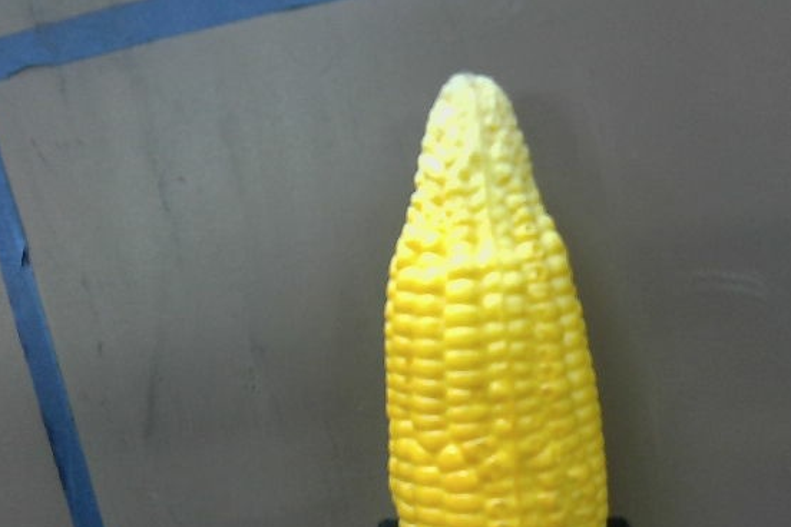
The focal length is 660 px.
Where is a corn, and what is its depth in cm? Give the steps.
Location: (495, 424)
Endpoints: (387, 373), (590, 365)
Size in the image = √((590 − 387)² + (373 − 365)²) = 203 px
Real size ≈ 4.0 cm
Distance from the camera = focal length × real size / size in the image = 660 × 4.0 / 203 = 13.0 cm
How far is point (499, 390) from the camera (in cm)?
12.2
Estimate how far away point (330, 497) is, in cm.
18.0
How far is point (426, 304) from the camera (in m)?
0.124
